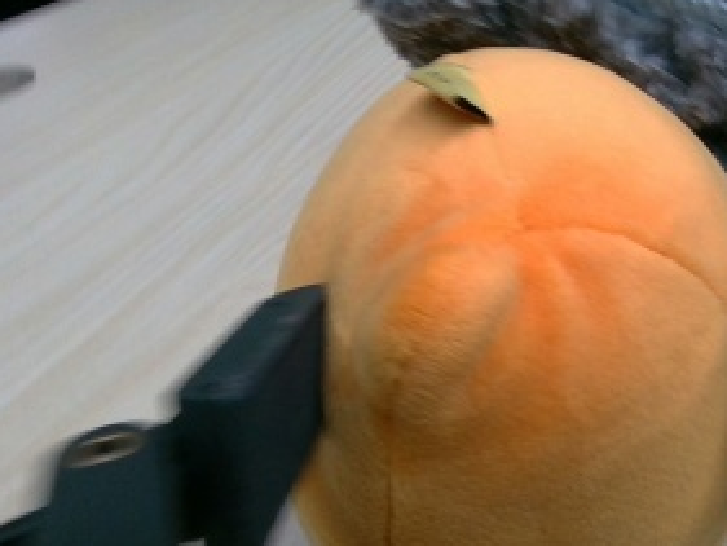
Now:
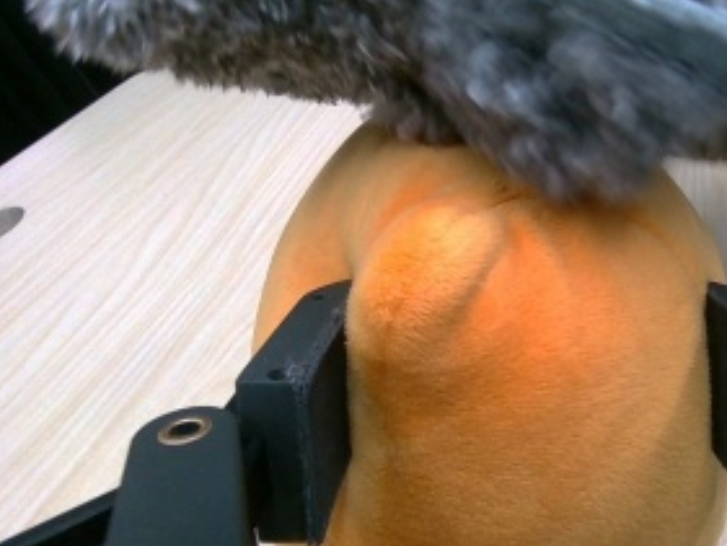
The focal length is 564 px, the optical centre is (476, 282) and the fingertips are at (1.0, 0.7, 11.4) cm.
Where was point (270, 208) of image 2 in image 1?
[312, 127]
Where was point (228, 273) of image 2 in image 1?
[264, 181]
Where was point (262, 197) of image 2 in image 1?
[304, 115]
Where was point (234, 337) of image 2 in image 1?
[266, 245]
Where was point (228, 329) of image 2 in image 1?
[261, 236]
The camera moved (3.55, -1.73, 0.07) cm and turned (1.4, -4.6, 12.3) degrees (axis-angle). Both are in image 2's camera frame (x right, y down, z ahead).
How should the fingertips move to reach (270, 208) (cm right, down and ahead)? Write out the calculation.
Same point in image 1: (312, 127)
Lens distortion: small
Without the rotation = (312, 127) rotated by (-1.4, 4.6, -12.3) degrees = (334, 177)
Disparity in x = 334 - 270 = 64 px
Pixels from centre = 334 - 476 = -142 px
Depth = (focal length · move right - pixels from centre · move ahead) / disparity = (564 · 3.55 - (-142) · 0.07) / 64 = (2002.2 - (-9.94)) / 64 = 2012.14 / 64 = 31.4 cm
Right of the camera = (x - centre x) · depth / focal length = (270 - 476) · 31.4 / 564 = -11.5 cm
Down from the camera = (y - centre y) · depth / focal length = (208 - 282) · 31.4 / 564 = -4.1 cm
Offset = (right, down, depth) - fingertips = (-11.5, -4.1, 31.4) - (1.0, 0.7, 11.4) = (-12.5, -4.8, 20.0) cm
Between the fingers? no
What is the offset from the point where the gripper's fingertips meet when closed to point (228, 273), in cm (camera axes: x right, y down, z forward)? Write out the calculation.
Same point in image 1: (264, 181)
Lens distortion: small
Without the rotation = (264, 181) rotated by (-1.4, 4.6, -12.3) degrees = (300, 239)
Disparity in x = 300 - 228 = 72 px
Pixels from centre = 300 - 476 = -176 px
Depth = (focal length · move right - pixels from centre · move ahead) / disparity = (564 · 3.55 - (-176) · 0.07) / 72 = (2002.2 - (-12.32)) / 72 = 2014.52 / 72 = 28.0 cm
Right of the camera = (x - centre x) · depth / focal length = (228 - 476) · 28.0 / 564 = -12.3 cm
Down from the camera = (y - centre y) · depth / focal length = (273 - 282) · 28.0 / 564 = -0.4 cm
Offset = (right, down, depth) - fingertips = (-12.3, -0.4, 28.0) - (1.0, 0.7, 11.4) = (-13.3, -1.1, 16.6) cm
Between the fingers? no
